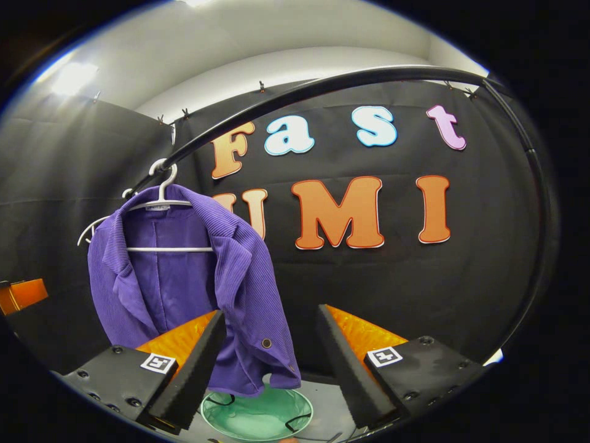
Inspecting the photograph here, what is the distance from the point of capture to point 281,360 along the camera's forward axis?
307mm

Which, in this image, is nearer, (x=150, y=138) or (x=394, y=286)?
(x=394, y=286)

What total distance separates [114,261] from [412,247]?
94.3 centimetres

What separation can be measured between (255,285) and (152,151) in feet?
4.299

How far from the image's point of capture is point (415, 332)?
691mm

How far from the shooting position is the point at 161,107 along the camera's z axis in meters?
1.592

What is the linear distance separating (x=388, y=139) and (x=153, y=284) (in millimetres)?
1021

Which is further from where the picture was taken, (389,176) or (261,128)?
(261,128)

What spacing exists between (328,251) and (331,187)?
0.987ft

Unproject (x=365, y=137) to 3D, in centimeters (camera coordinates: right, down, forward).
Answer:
(33.6, -42.8, 78.7)

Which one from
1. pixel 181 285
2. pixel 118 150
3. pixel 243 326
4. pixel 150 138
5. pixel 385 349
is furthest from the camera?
pixel 150 138

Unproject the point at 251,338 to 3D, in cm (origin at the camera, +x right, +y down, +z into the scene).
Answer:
(-7.2, 24.3, 29.6)

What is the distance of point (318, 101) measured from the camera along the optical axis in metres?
0.869

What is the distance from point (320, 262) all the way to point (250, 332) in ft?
1.814

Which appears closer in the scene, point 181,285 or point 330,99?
point 181,285

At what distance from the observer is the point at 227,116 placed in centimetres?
100.1

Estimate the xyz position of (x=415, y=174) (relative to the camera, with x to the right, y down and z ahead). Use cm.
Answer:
(52.3, -22.6, 71.4)

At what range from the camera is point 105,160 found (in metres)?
0.624

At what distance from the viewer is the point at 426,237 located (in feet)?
2.268

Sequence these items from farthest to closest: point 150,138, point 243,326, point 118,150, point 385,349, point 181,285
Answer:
point 150,138, point 118,150, point 181,285, point 243,326, point 385,349

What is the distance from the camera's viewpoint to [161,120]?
1012 mm

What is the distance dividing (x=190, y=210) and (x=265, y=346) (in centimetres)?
33.1

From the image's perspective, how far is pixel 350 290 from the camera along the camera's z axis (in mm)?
786
